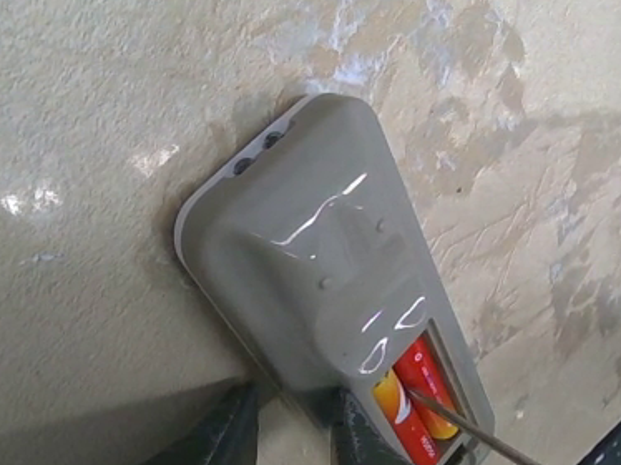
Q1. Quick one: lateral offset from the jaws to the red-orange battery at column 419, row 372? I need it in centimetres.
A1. 3.1 centimetres right

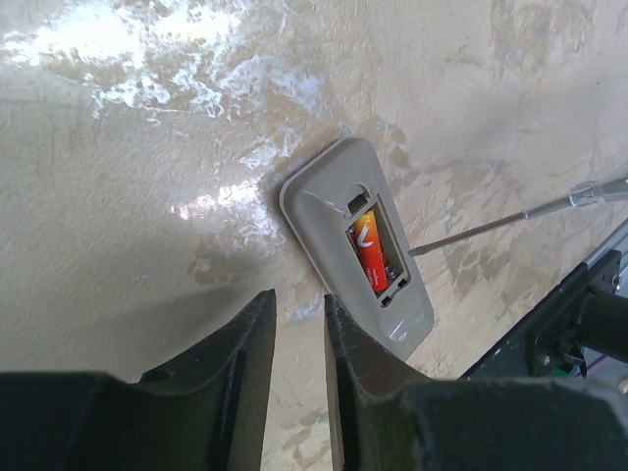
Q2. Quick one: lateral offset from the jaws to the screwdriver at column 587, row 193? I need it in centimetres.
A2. 9.5 centimetres right

